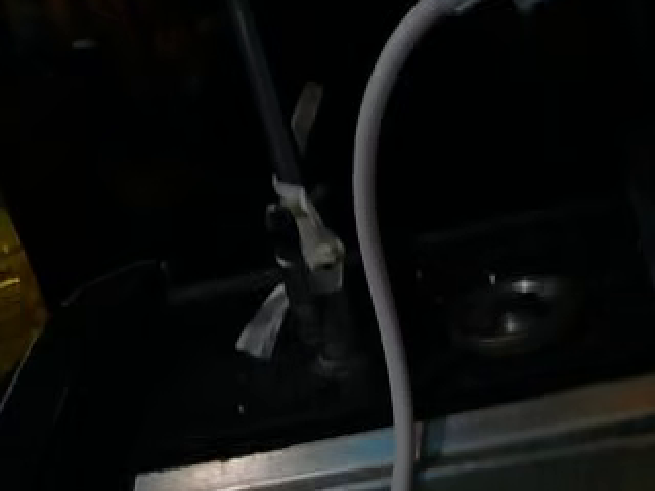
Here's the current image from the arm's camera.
camera to the spot at (637, 410) distance pls
Give it in mm. 426 millimeters
how far away is the spot at (301, 391) from the camera in this shot
Give it in mm. 501 millimeters
From the camera, how far is the spot at (633, 479), in mm? 425 millimeters
